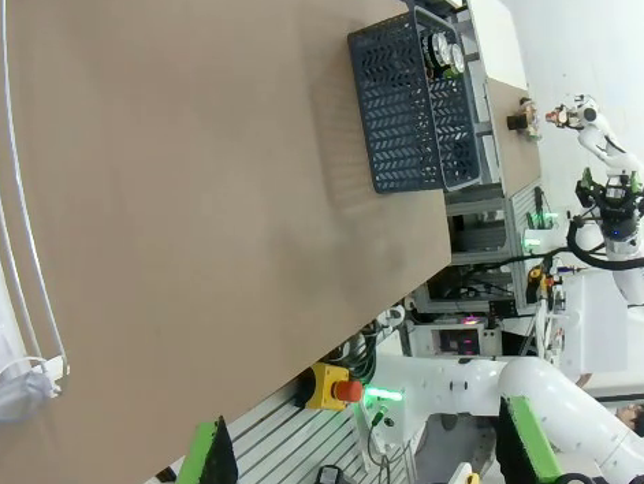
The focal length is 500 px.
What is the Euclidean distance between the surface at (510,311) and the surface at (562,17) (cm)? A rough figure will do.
approximately 249 centimeters
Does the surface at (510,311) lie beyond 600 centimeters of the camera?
no
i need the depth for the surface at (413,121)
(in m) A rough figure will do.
approximately 0.73 meters
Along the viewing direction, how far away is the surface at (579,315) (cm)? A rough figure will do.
approximately 289 centimeters
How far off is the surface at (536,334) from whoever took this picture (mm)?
approximately 2512 millimeters
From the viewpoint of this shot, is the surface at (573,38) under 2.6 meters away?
no
